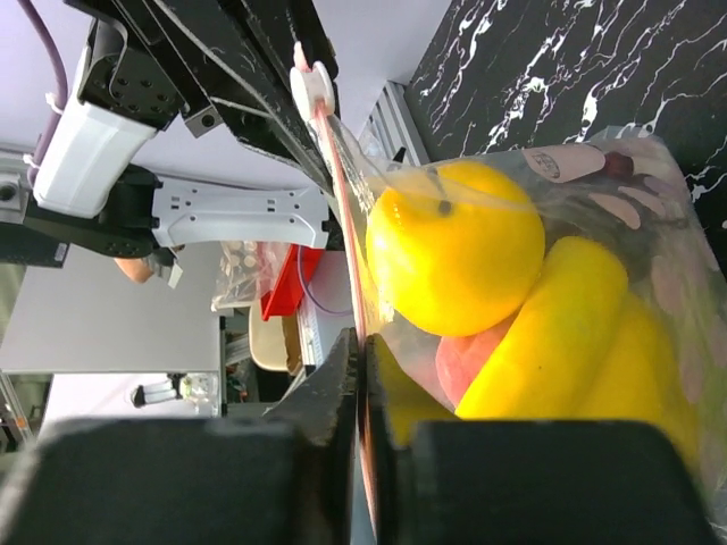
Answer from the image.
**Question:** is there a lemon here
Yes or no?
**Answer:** yes

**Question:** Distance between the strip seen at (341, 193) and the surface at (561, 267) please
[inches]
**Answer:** Somewhere around 3.9 inches.

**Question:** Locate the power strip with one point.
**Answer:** The camera can't see the power strip from here.

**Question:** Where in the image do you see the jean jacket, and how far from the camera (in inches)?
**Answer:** I can't see the jean jacket here.

